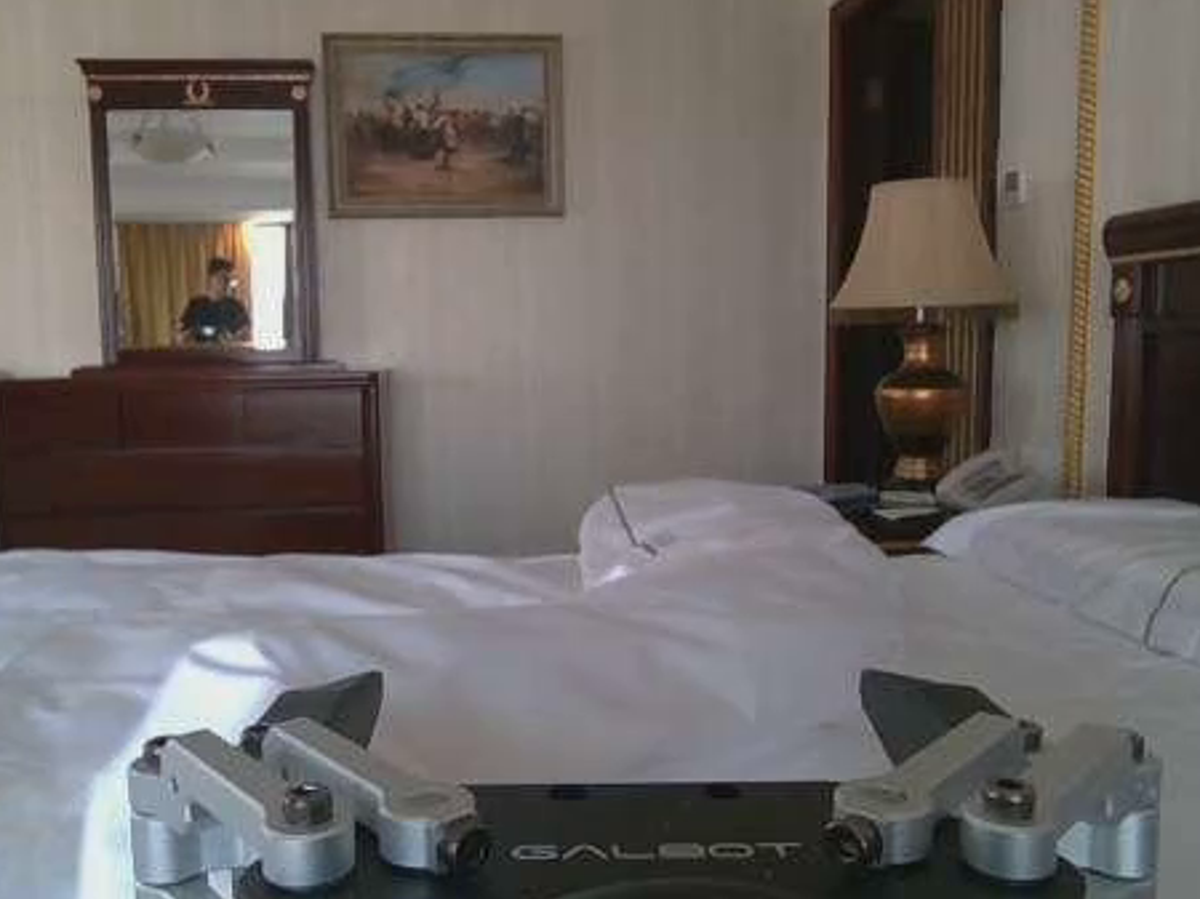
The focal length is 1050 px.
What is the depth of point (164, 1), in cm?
342.1
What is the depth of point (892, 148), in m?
3.522
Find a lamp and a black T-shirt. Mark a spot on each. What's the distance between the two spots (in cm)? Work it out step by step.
Lamp: pixel (921, 262), depth ≈ 235.5 cm
Black T-shirt: pixel (209, 318), depth ≈ 351.2 cm
Difference in the image plane ≈ 199.3 cm
Depth difference = 351.2 - 235.5 = 115.7 cm
Distance = √(difference in the image plane² + depth difference²) = √(199.3² + 115.7²) = 230.4 cm
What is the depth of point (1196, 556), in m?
1.395
